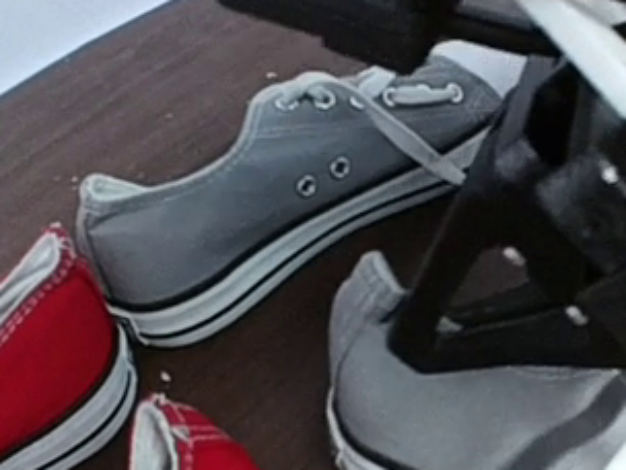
The depth of the surface at (x=445, y=48) is 14 in.
From the viewpoint of this photo, the surface at (x=487, y=219) is 6 in away.
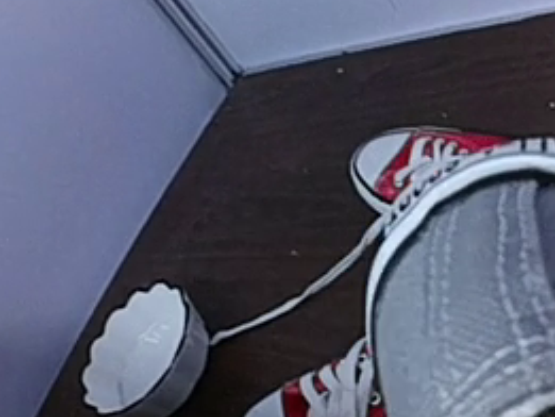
The depth of the surface at (x=109, y=245) is 36 in.
From the viewpoint of this photo, the surface at (x=37, y=43) is 33 in away.
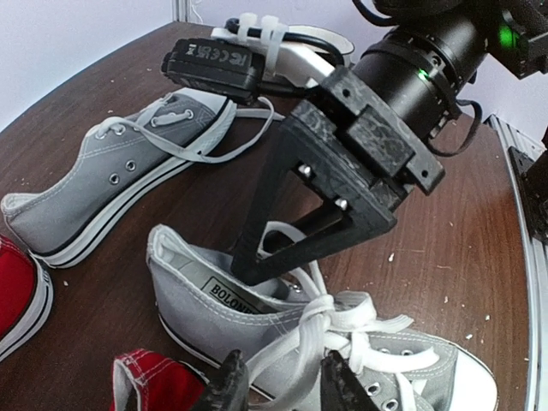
The depth of the surface at (x=409, y=284) is 9 in.
From the viewpoint of this photo, the surface at (x=224, y=157) is 11 in away.
